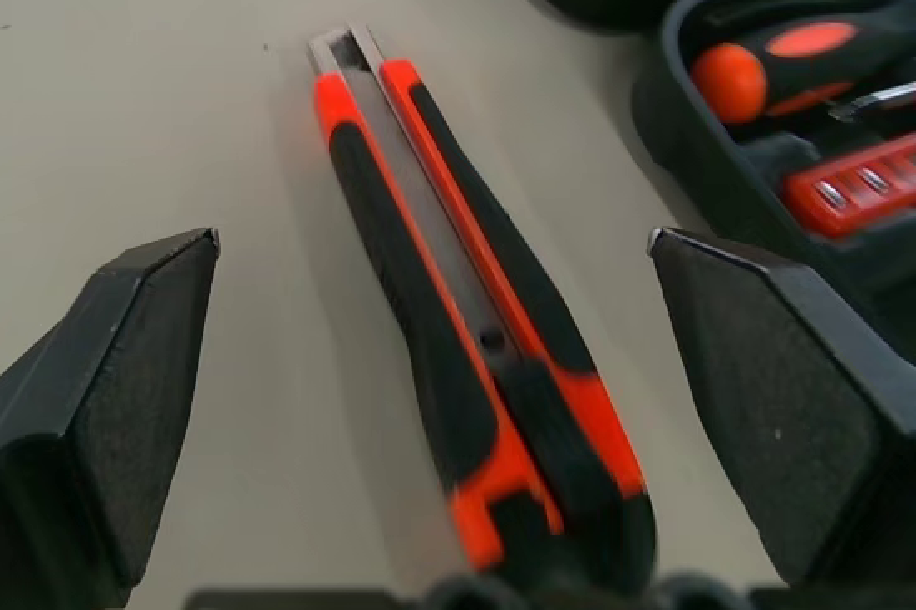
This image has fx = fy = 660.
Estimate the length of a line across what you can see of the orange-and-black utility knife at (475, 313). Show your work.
Real size ≈ 3.4 cm
Opposite edges: (406, 337), (554, 286)
Size in pixels = √((554 − 406)² + (337 − 286)²) = 157 px
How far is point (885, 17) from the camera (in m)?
0.186
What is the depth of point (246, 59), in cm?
18.4
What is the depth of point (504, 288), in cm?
14.0
